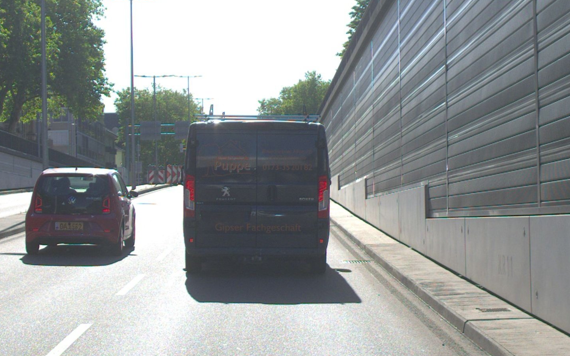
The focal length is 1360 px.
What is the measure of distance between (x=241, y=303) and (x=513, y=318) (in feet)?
12.3

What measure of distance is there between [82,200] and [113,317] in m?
8.34

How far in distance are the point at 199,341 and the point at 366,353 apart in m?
1.60

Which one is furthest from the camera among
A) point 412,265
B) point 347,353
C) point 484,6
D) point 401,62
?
point 401,62

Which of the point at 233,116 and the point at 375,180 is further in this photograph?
the point at 375,180

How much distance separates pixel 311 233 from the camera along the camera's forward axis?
18147 millimetres

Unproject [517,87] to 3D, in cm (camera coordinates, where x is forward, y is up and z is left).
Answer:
(1389, 92, -237)

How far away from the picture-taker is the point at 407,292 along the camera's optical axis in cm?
1690

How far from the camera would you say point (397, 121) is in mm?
27457

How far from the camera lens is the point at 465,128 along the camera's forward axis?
17548mm

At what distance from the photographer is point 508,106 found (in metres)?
14.4

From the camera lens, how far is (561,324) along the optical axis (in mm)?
11677

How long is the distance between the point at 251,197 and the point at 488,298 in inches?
176

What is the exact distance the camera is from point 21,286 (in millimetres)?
17220

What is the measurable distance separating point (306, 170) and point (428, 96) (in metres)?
4.44

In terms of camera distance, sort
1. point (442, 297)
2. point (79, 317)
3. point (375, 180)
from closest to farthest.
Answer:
point (79, 317) → point (442, 297) → point (375, 180)

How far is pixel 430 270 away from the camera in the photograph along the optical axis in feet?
61.1

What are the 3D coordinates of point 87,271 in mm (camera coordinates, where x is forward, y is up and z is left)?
(19551, -1335, 2853)

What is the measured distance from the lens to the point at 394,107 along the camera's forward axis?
2793 cm

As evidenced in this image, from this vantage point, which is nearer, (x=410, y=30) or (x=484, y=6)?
(x=484, y=6)

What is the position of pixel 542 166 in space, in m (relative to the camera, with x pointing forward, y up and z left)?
(12.69, 0.11, -2.40)

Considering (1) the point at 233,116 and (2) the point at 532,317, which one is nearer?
(2) the point at 532,317

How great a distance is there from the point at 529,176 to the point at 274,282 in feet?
18.9
